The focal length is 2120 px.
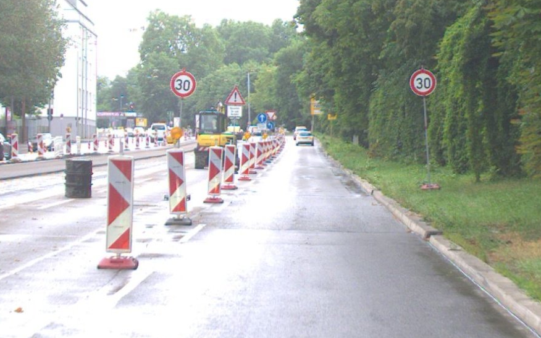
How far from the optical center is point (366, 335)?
15.7 meters

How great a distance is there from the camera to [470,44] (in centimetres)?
6415

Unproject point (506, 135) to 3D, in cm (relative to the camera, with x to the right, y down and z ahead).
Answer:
(583, -84, 5232)

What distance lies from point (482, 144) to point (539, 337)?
1901 inches

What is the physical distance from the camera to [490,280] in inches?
854

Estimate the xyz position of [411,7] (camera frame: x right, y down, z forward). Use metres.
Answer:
(5.18, -5.87, 77.49)

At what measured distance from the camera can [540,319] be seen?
1747 centimetres

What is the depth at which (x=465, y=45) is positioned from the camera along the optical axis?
212 feet

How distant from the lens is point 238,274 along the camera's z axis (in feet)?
72.5

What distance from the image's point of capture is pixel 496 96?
52.2 metres

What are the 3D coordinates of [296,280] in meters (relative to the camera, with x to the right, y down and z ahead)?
(0.26, 1.10, 21.21)

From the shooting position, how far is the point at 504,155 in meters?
52.5

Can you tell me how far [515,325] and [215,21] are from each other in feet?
107

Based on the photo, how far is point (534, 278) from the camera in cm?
1981
